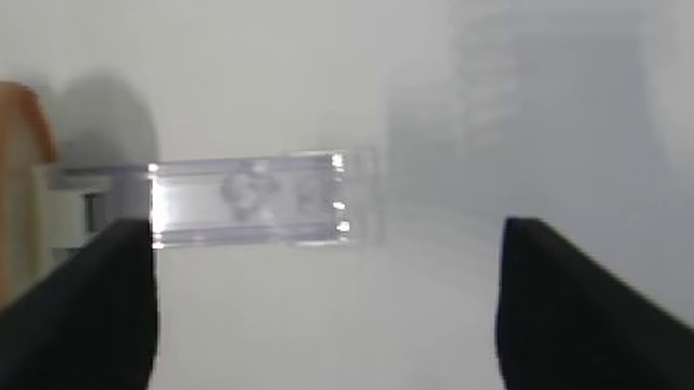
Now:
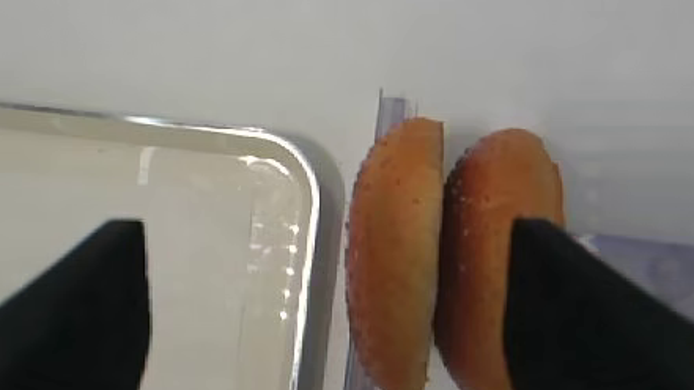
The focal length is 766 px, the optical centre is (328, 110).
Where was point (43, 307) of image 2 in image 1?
on the gripper
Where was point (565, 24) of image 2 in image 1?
out of view
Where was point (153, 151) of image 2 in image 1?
out of view
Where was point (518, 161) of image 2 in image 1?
out of view
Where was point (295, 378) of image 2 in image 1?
out of view
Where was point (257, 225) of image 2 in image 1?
out of view
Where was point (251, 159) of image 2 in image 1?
out of view
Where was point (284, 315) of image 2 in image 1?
out of view
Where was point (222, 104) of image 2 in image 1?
out of view
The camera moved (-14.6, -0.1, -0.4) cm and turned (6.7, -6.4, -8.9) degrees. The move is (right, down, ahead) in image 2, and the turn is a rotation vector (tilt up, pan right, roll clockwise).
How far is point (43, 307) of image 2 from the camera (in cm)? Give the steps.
Same point in image 1: it moves with the camera, so can't triangulate
Depth by eye ≈ 9.0 cm
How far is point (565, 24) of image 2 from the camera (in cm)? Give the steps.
Same point in image 1: out of view, so can't triangulate
Depth by eye ≈ 33.4 cm
